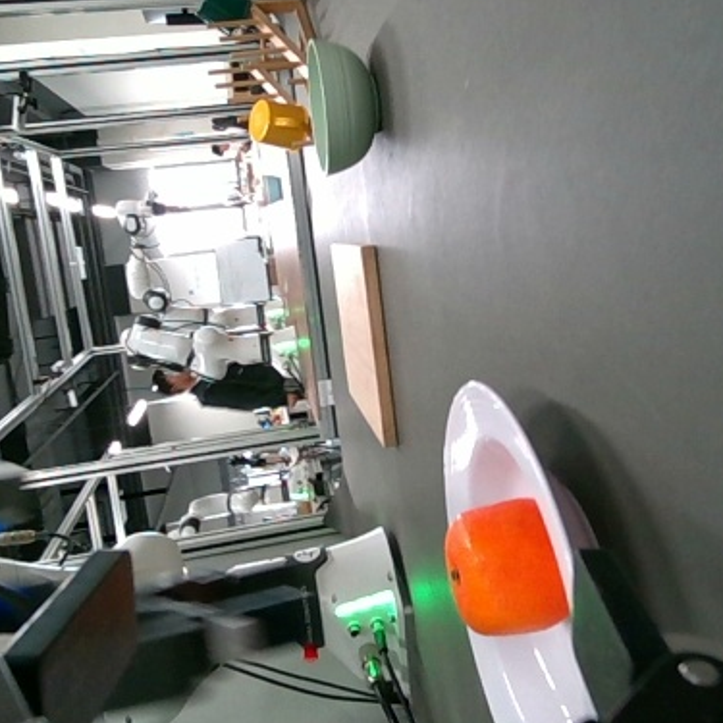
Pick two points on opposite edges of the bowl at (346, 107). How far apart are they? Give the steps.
Physical size: about 11.1 cm
Edges: (340, 47), (349, 166)
Apparent size = sqrt((349 - 340)^2 + (166 - 47)^2) = 119 px
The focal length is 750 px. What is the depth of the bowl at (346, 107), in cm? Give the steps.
Distance from the camera = focal length * physical size / apparent size = 750 * 11.1 / 119 = 70.0 cm
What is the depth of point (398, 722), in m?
0.91
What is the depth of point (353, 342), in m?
1.04
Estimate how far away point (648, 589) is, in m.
0.30
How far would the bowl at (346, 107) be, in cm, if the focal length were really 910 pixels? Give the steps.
Distance from the camera = focal length * physical size / apparent size = 910 * 11.1 / 119 = 84.9 cm
